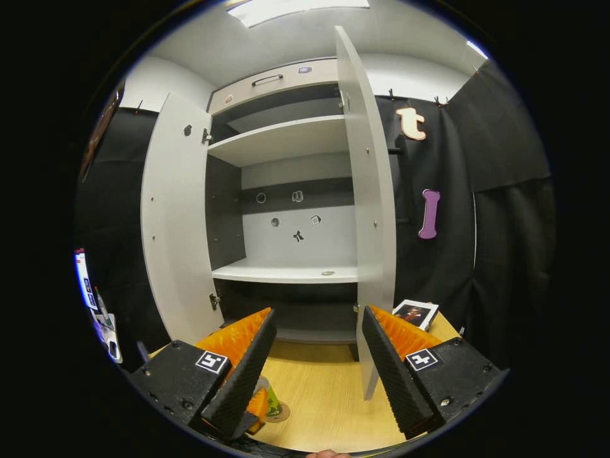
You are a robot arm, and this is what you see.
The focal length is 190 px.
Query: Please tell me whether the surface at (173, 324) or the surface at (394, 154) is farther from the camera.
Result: The surface at (394, 154)
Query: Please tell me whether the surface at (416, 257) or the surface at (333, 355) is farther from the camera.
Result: The surface at (416, 257)
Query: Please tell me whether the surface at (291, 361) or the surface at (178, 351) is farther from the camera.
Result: The surface at (291, 361)
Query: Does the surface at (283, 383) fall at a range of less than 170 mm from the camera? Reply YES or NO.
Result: NO
